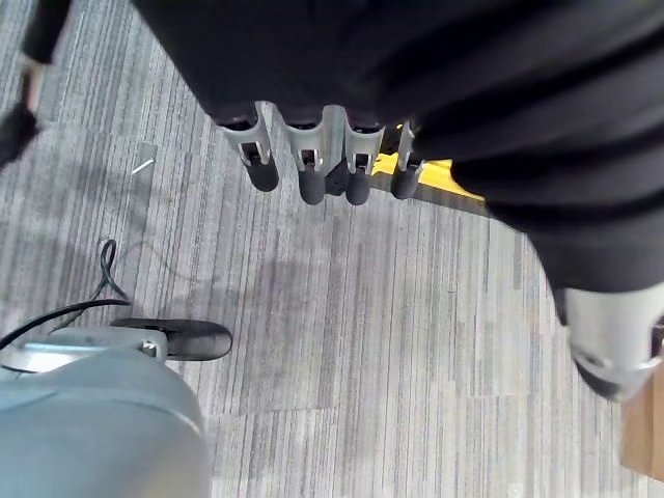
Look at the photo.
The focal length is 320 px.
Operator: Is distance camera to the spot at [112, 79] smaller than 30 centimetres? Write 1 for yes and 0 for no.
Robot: 0
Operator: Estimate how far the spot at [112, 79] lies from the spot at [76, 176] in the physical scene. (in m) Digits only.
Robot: 0.181
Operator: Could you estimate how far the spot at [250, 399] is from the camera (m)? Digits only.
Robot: 0.608
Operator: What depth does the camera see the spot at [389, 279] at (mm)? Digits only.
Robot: 726
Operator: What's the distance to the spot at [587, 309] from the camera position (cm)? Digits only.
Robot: 6.8
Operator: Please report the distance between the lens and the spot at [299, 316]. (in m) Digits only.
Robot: 0.647
